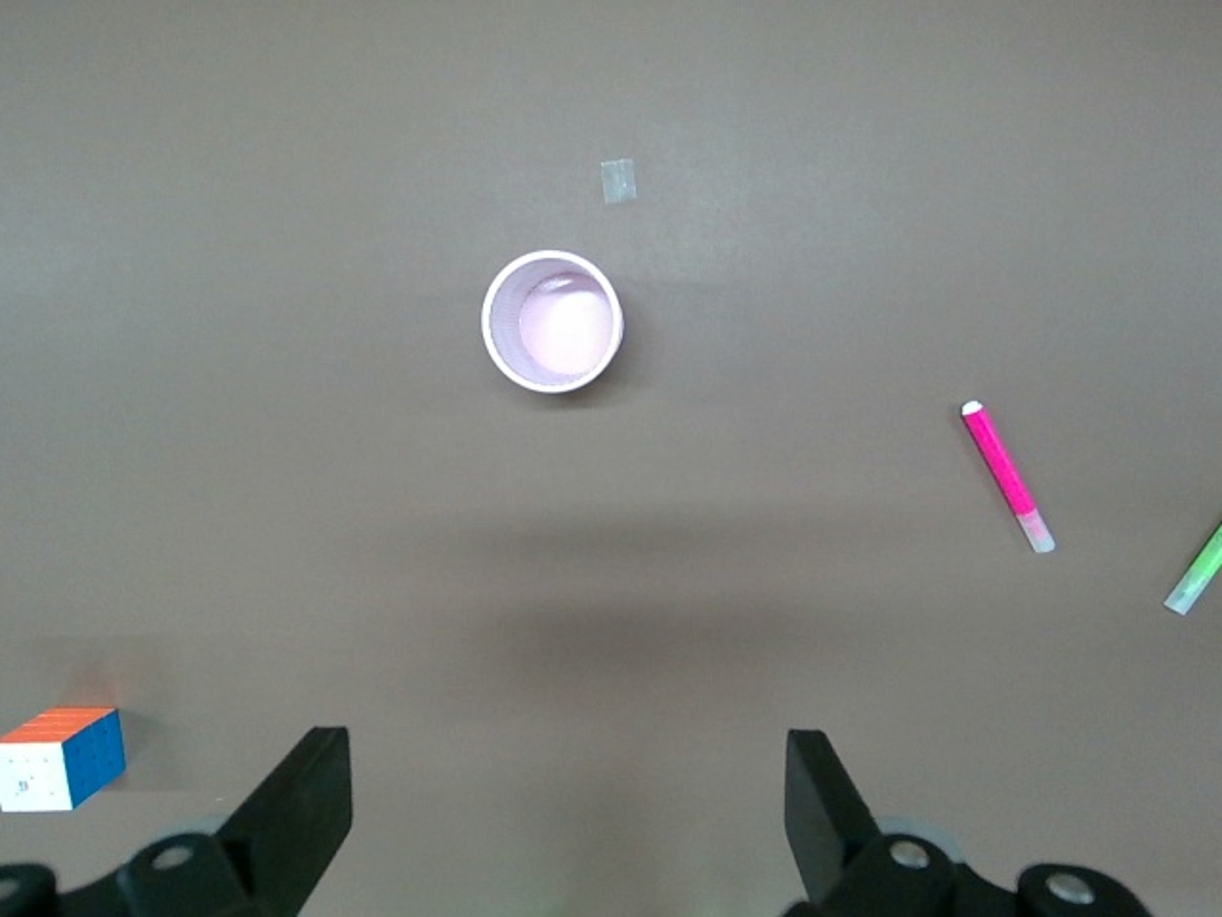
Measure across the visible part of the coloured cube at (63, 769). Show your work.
Physical span: about 8.5 cm
Edge pixels: (63, 709), (63, 810)
Apparent span = 810 - 709 = 101 px
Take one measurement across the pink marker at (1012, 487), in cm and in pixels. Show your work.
Physical span: about 13.7 cm
Edge pixels: (967, 401), (1046, 552)
Apparent span = sqrt((1046 - 967)^2 + (552 - 401)^2) = 170 px
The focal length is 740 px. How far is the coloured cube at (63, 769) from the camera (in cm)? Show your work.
Depth = focal length * physical span / apparent span = 740 * 8.5 / 101 = 62.3 cm
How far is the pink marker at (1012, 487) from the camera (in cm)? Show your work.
Depth = focal length * physical span / apparent span = 740 * 13.7 / 170 = 59.6 cm
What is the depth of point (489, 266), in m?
0.568
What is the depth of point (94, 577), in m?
0.630
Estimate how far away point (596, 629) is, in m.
0.612
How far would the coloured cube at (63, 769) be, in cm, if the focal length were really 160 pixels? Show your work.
Depth = focal length * physical span / apparent span = 160 * 8.5 / 101 = 13.5 cm
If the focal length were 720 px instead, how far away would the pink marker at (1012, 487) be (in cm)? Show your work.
Depth = focal length * physical span / apparent span = 720 * 13.7 / 170 = 58.0 cm
